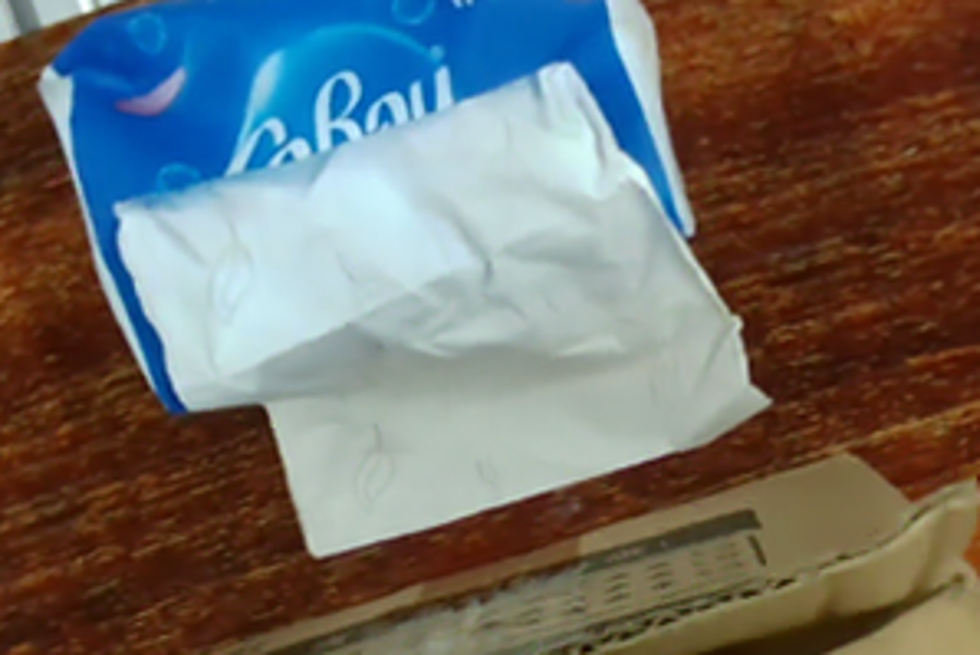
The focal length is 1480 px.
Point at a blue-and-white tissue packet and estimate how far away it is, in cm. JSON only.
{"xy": [369, 143], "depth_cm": 36.0}
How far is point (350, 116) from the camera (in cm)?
35.9
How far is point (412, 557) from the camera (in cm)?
42.7
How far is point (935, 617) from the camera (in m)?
0.27
